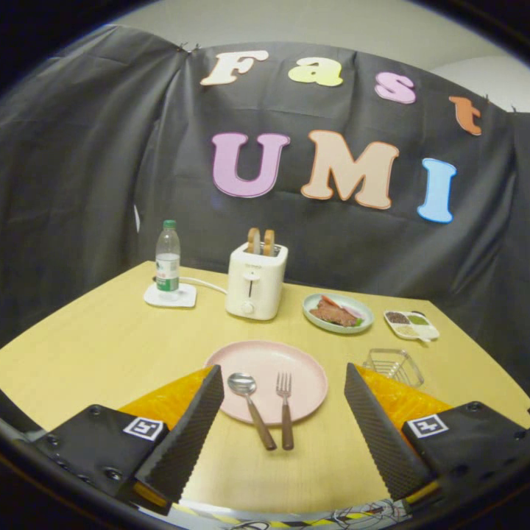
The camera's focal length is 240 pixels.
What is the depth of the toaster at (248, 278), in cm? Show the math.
Real size ≈ 12.1 cm
Edge pixels: (228, 276), (282, 284)
Size in the image = √((282 − 228)² + (284 − 276)²) = 55 px
Depth = focal length × real size ÷ size in the image = 240 × 12.1 ÷ 55 = 52.8 cm
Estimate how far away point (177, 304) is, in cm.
53.8
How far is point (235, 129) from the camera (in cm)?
76.1
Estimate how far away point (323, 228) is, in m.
0.880
